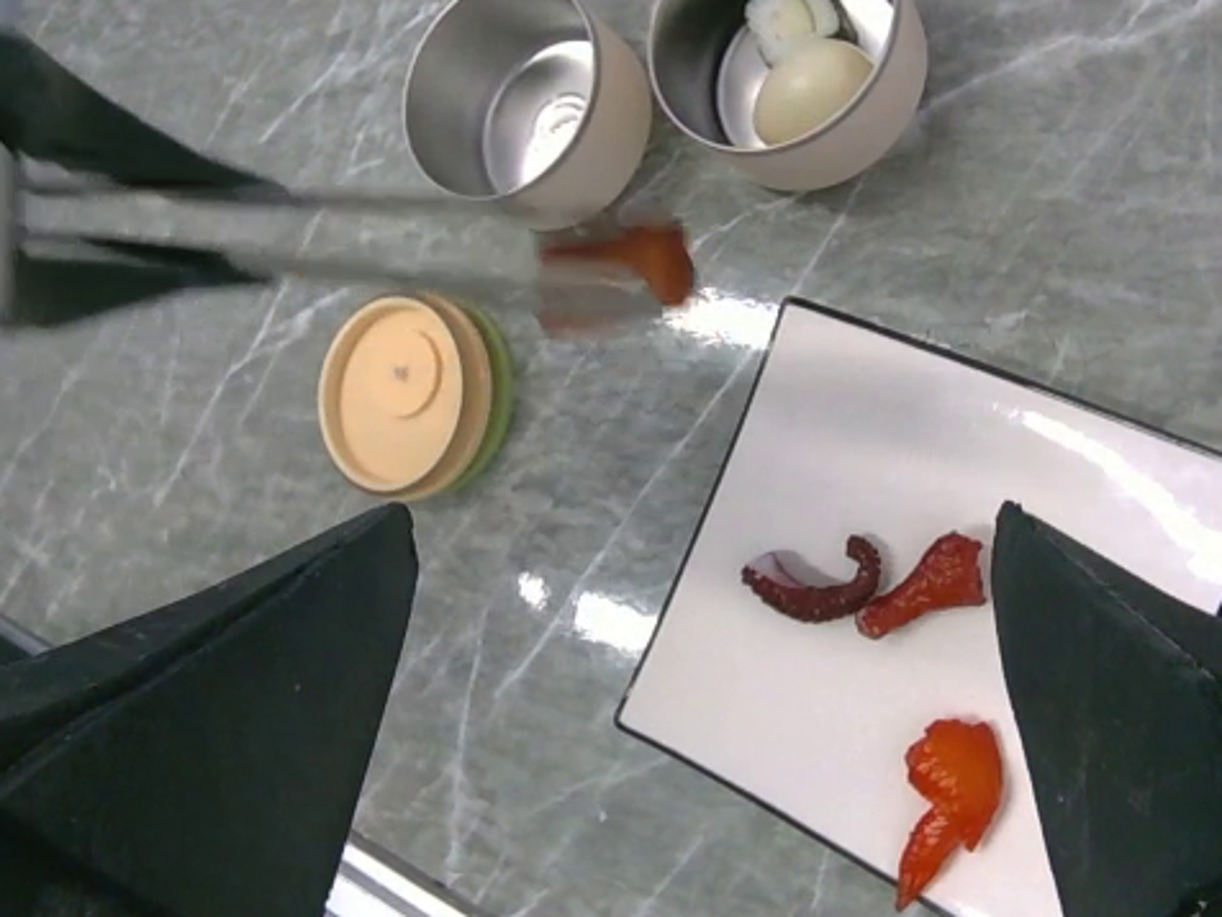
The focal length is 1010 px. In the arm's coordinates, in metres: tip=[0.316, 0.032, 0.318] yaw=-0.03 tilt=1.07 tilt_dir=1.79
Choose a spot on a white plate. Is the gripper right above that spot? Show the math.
White plate: pixel (1051, 491)
Spot straight below the gripper: (1030, 544)
Offset right in the image: about 0.011 m
Offset up in the image: about 0.021 m
Image right, in the arm's axes = (cos(yaw), sin(yaw)) = (cos(-0.03), sin(-0.03)) = (1.000, -0.030)
Image up, in the arm's axes = (-sin(yaw), cos(yaw)) = (0.030, 1.000)
Move = offset right * image right + offset up * image up = 0.011 * (1.000, -0.030) + 0.021 * (0.030, 1.000) = (0.012, 0.021) m
Goal = tip + move = (0.316, 0.032) + (0.012, 0.021) = (0.328, 0.053) m
Distance to move = sqrt(0.012^2 + 0.021^2) = 0.024 m
Lined up (within 0.02 m)? 0.024 >= 0.02, so no
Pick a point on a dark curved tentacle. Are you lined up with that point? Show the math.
Dark curved tentacle: pixel (815, 604)
Spot straight below the gripper: (1030, 544)
Offset right in the image: about -0.088 m
Offset up in the image: about -0.026 m
Image right, in the arm's axes = (cos(yaw), sin(yaw)) = (cos(-0.03), sin(-0.03)) = (1.000, -0.030)
Image up, in the arm's axes = (-sin(yaw), cos(yaw)) = (0.030, 1.000)
Move = offset right * image right + offset up * image up = -0.088 * (1.000, -0.030) + (-0.026) * (0.030, 1.000) = (-0.089, -0.023) m
Goal = tip + move = (0.316, 0.032) + (-0.089, -0.023) = (0.227, 0.009) m
Distance to move = sqrt((-0.089)^2 + (-0.023)^2) = 0.092 m
Lined up (within 0.02 m)? 0.092 >= 0.02, so no
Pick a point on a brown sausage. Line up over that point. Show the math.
Brown sausage: pixel (663, 263)
Spot straight below the gripper: (1030, 544)
Offset right in the image: about -0.081 m
Offset up in the image: about 0.086 m
Image right, in the arm's axes = (cos(yaw), sin(yaw)) = (cos(-0.03), sin(-0.03)) = (1.000, -0.030)
Image up, in the arm's axes = (-sin(yaw), cos(yaw)) = (0.030, 1.000)
Move = offset right * image right + offset up * image up = -0.081 * (1.000, -0.030) + 0.086 * (0.030, 1.000) = (-0.078, 0.088) m
Goal = tip + move = (0.316, 0.032) + (-0.078, 0.088) = (0.238, 0.120) m
Distance to move = sqrt((-0.078)^2 + 0.088^2) = 0.118 m
Lined up to begin with (within 0.02 m)? 0.118 >= 0.02, so no
